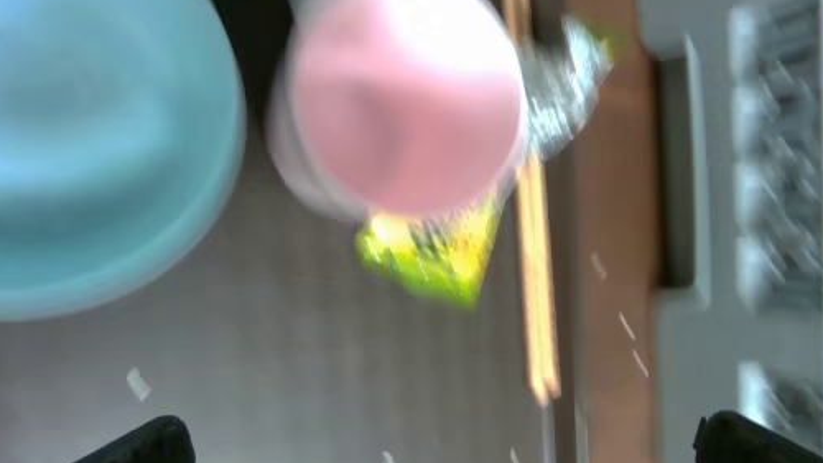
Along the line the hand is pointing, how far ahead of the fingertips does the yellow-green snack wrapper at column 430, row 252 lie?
About 150 millimeters, forward only.
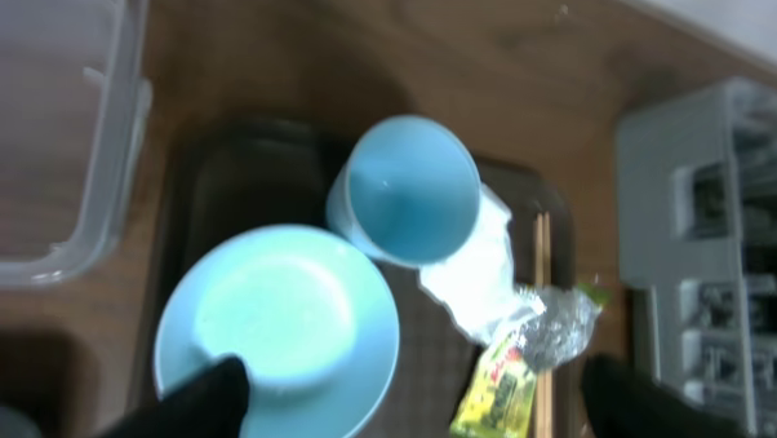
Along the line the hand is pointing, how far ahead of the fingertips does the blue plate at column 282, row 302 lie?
About 139 millimeters, forward only.
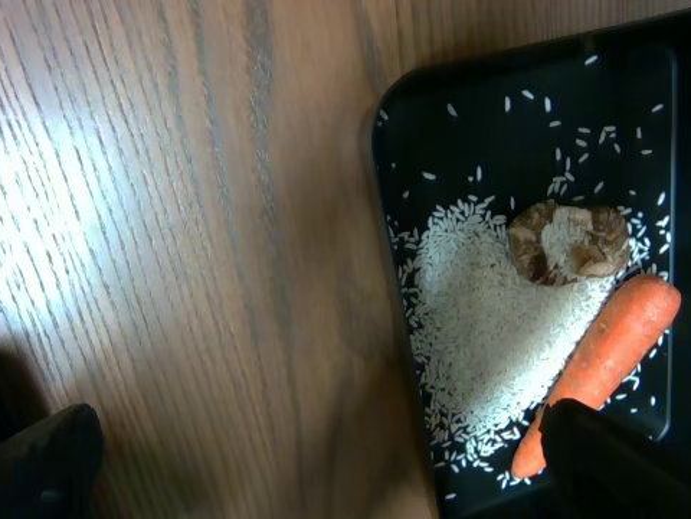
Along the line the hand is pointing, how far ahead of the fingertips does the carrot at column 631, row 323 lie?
About 131 millimeters, forward only.
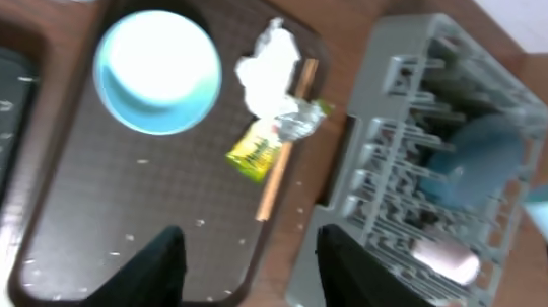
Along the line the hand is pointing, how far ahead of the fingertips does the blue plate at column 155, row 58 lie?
About 282 millimeters, forward only.
